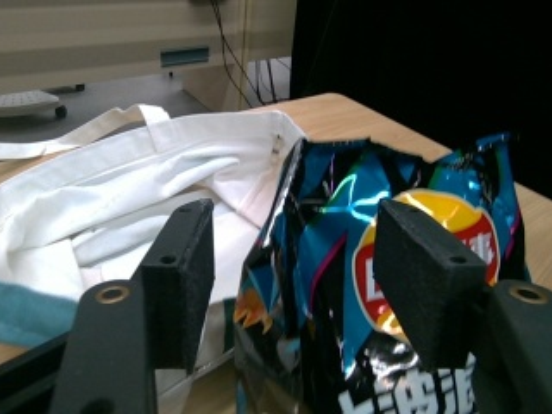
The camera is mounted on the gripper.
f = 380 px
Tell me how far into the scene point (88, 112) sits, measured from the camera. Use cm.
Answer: It's about 181.9 cm away.
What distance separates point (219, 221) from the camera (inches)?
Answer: The camera is 15.0 in from point (219, 221).
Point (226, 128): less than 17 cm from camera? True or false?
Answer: False
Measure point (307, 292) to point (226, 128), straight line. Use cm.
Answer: Looks like 25.8 cm.
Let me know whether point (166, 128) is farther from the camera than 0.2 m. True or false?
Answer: True
